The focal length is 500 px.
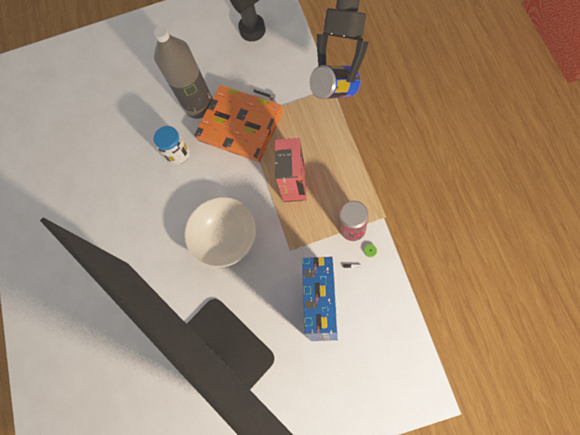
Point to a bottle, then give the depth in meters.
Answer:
(182, 73), 1.189 meters

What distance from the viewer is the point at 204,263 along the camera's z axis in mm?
1190

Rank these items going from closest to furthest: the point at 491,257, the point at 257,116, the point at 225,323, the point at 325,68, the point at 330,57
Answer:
the point at 325,68, the point at 225,323, the point at 257,116, the point at 491,257, the point at 330,57

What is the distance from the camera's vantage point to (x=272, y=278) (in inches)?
48.19

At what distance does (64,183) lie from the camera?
53.74 inches

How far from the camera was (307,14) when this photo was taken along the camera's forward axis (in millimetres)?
2308

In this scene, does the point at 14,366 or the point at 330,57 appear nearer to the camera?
the point at 14,366

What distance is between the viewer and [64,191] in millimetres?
1358

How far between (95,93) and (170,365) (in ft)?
2.66

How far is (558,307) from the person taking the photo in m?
1.80

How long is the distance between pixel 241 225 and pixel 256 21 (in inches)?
23.16

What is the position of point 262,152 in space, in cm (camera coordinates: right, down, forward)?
(-7.4, -17.1, 131.2)

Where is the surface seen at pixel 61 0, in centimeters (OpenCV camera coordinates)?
(-114.1, -108.7, 248.6)

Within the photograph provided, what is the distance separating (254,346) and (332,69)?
66.2 centimetres

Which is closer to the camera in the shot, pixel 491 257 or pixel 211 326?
pixel 211 326

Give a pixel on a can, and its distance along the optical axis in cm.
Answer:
(353,220), 111.9 cm

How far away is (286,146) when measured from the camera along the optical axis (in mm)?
1147

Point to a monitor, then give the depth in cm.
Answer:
(185, 342), 90.1 cm

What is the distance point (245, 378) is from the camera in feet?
3.77

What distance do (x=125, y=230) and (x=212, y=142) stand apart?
0.33 m

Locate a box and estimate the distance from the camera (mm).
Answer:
[290, 170], 1128 mm
